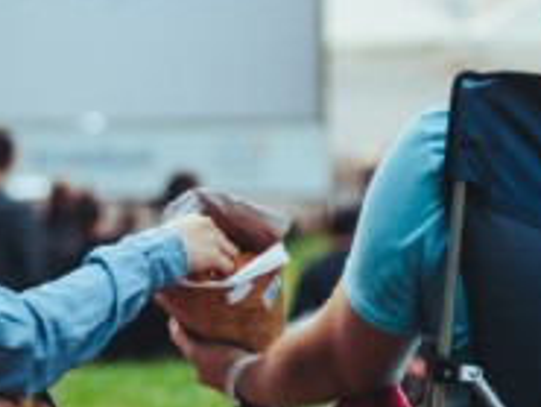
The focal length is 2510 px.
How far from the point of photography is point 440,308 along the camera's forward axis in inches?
114

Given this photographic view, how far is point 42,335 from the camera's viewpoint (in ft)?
10.1

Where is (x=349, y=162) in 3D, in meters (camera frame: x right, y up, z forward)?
(0.63, 0.33, 20.29)

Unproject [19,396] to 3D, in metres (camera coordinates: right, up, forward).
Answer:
(-0.31, -0.24, 3.13)

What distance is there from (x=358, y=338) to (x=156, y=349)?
8.86 metres

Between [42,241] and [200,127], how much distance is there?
4.58 meters

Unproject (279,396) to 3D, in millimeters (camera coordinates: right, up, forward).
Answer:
(11, -248, 3229)

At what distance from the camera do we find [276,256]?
3326 millimetres

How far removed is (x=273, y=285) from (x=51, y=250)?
345 inches

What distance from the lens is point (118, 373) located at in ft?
35.4

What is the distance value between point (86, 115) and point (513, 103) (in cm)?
1288

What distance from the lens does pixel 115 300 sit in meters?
3.18

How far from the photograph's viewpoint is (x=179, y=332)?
3466mm

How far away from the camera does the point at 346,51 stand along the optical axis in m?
18.6

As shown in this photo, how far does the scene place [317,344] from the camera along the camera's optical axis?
312 centimetres

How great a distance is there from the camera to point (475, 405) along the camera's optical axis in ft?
9.56
